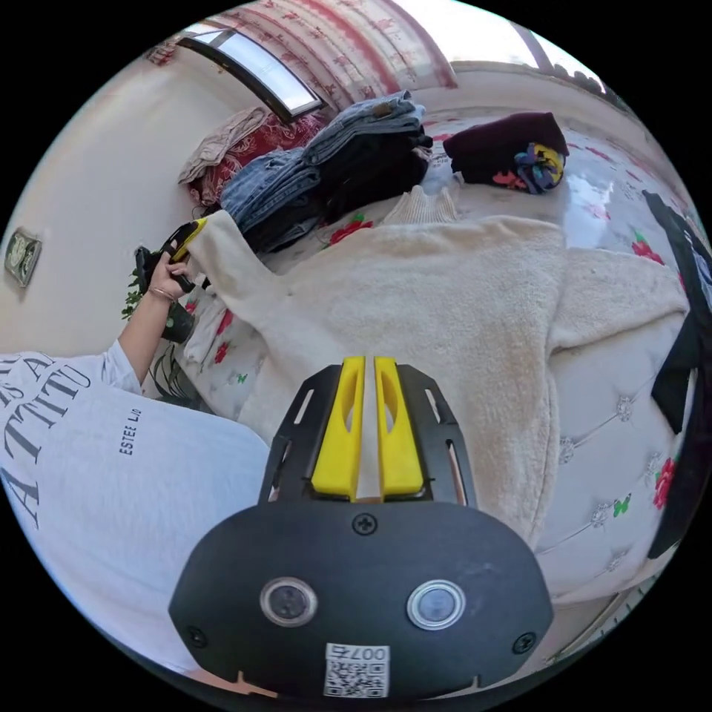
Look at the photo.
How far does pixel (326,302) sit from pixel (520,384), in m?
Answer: 0.334m
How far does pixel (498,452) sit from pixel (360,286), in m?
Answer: 0.329m
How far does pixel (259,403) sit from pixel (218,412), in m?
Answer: 0.213m
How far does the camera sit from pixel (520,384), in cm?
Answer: 18.7cm
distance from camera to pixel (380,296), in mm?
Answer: 329mm
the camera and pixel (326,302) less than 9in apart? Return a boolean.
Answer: false
